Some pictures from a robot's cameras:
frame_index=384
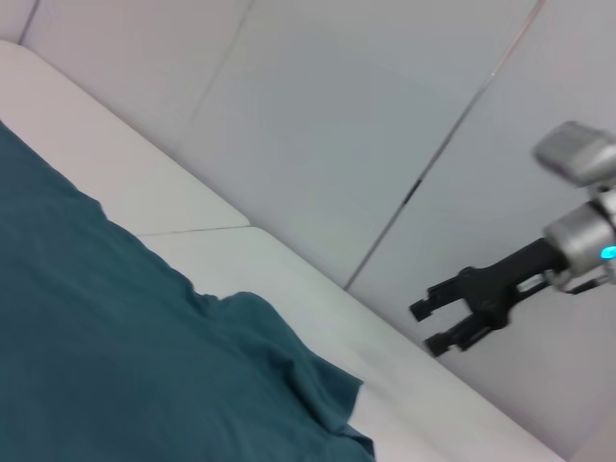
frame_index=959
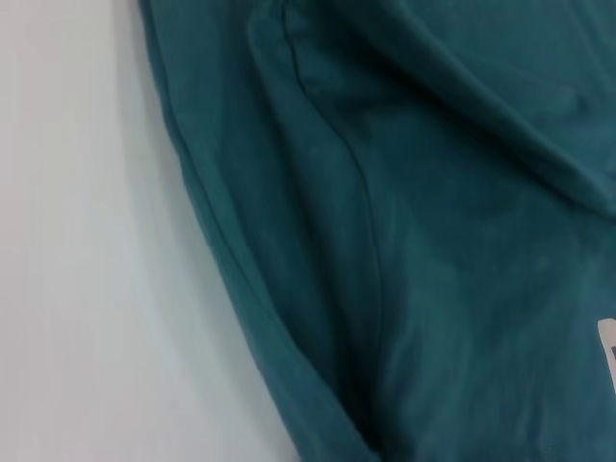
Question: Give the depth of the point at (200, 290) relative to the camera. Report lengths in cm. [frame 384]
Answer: 63.3 cm.

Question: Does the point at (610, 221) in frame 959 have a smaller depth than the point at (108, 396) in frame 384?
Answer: Yep.

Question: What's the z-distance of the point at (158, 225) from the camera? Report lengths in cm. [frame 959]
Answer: 19.5 cm.

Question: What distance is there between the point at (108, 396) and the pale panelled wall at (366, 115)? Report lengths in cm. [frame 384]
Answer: 58.2 cm.

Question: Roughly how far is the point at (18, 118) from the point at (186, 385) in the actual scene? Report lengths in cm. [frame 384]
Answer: 50.7 cm.

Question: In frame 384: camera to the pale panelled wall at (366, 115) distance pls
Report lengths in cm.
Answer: 86.4 cm.

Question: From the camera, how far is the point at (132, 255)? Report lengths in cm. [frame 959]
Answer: 18.9 cm.

